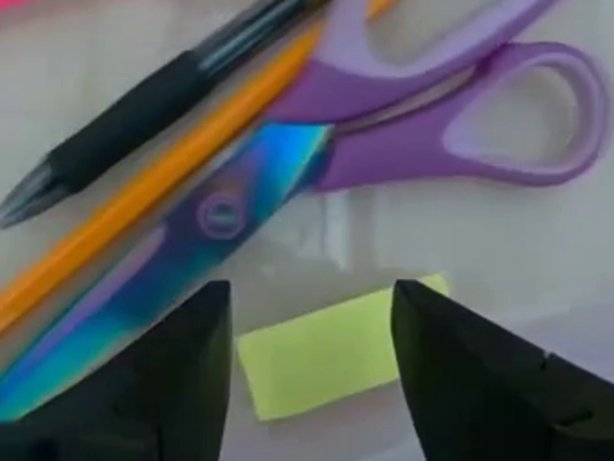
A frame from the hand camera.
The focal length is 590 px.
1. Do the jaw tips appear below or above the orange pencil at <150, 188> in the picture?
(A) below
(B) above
A
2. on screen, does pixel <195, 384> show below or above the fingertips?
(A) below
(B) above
A
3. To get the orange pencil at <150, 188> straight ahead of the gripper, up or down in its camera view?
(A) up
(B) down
A
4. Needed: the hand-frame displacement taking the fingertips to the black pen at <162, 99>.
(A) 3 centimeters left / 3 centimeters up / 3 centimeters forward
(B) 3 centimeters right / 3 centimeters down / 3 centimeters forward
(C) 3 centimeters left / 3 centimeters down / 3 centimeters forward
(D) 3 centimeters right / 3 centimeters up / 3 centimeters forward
A
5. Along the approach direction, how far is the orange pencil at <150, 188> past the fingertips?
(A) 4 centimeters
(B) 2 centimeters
B
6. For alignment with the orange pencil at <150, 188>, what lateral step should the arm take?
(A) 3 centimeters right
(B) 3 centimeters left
B
